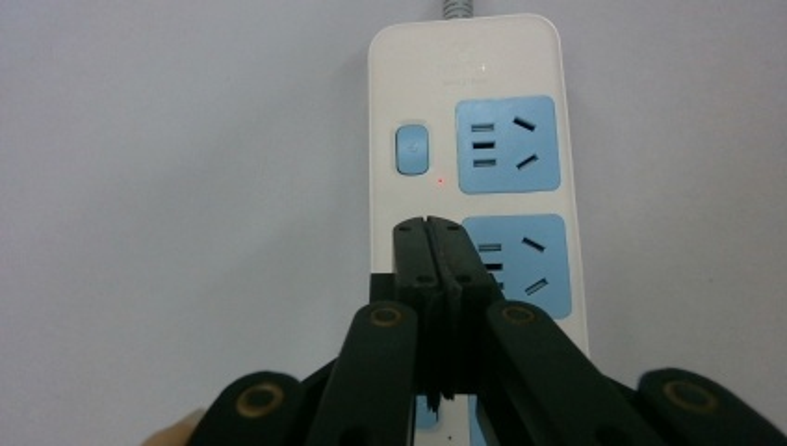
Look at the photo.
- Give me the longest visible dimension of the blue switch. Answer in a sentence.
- The longest visible dimension of the blue switch is 1.8 cm.
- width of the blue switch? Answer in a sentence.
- The blue switch has a width of 1.1 cm.
